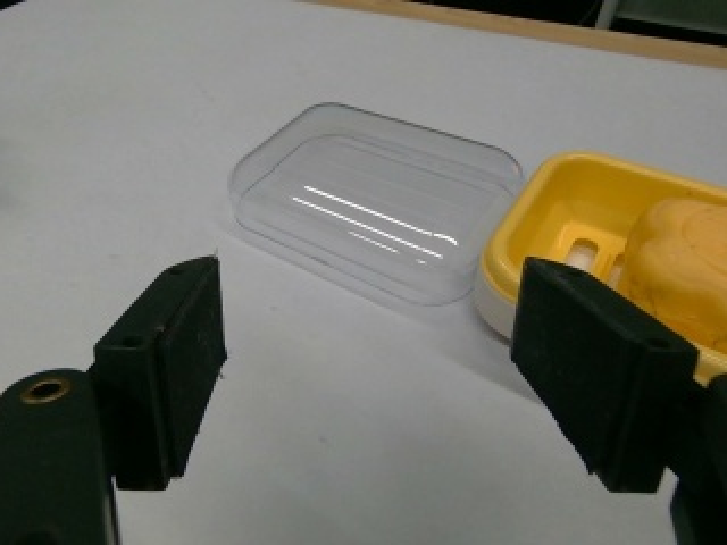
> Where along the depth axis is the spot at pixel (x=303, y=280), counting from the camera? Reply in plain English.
Around 8.7 inches.
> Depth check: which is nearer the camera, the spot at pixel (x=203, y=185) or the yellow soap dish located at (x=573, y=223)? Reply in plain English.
Closer: the yellow soap dish located at (x=573, y=223)
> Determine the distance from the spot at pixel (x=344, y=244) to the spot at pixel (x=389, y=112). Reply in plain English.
About 4.8 inches.
